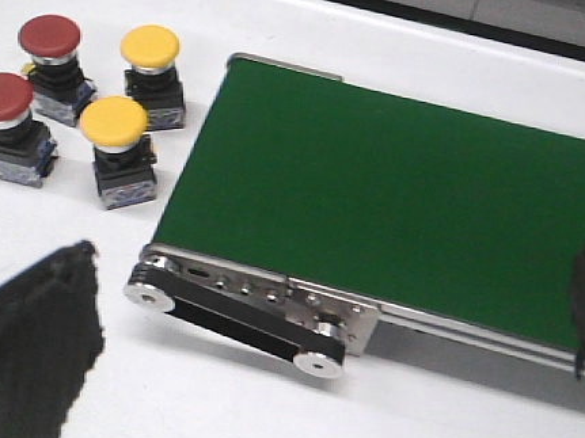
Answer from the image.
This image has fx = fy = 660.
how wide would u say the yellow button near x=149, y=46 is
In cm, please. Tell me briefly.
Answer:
3.7 cm, roughly.
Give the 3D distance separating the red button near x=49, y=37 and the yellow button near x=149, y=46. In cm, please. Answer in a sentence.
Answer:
That's roughly 6.3 cm.
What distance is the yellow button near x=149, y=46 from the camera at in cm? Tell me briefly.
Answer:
43.9 cm or so.
